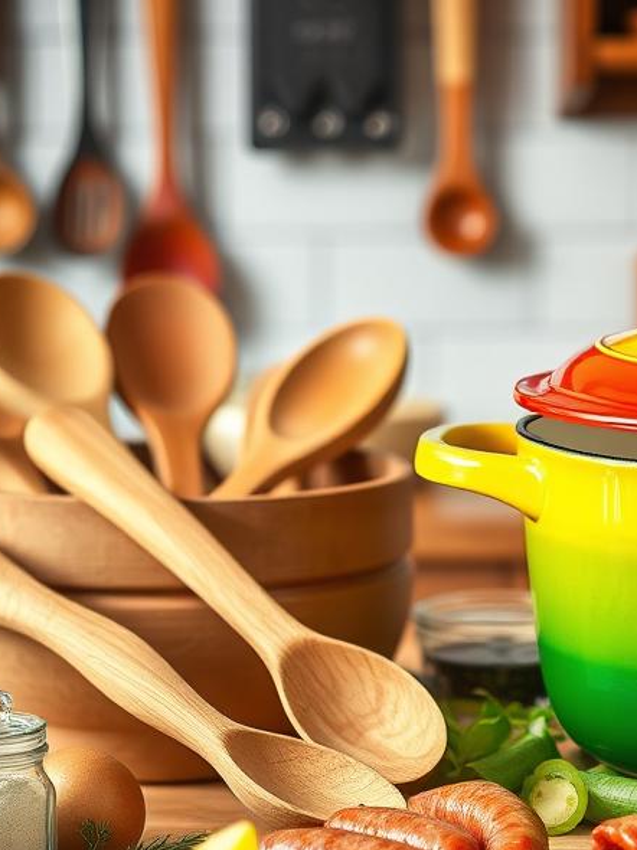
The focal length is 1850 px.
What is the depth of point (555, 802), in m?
1.177
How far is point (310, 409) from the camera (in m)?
1.414
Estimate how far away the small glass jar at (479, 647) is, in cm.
146.2
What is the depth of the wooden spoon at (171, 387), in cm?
148.3
